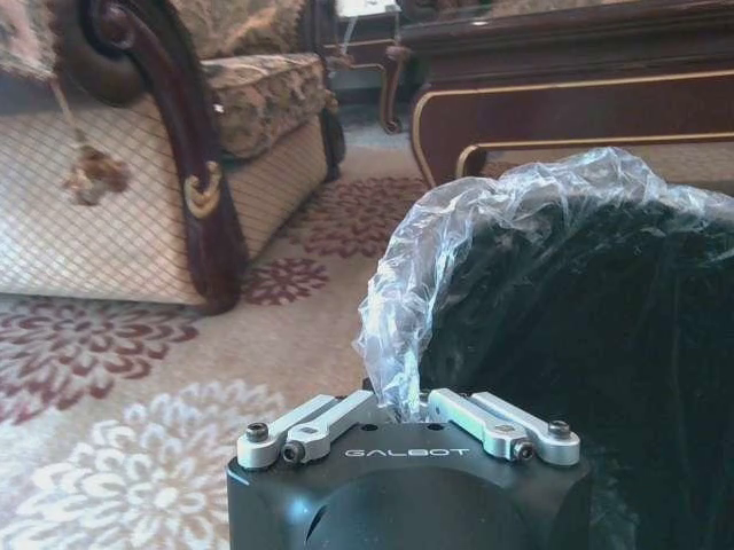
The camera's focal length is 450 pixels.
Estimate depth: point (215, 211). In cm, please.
91.4 centimetres
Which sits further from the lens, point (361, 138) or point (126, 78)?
point (361, 138)
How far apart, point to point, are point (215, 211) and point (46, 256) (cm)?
39.0 centimetres
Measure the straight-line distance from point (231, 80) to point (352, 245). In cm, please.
49.4 centimetres
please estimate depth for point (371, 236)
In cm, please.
125.3 centimetres
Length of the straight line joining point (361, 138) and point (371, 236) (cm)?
106.3 centimetres
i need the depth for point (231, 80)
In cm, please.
95.5 centimetres
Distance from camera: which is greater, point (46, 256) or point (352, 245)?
point (352, 245)
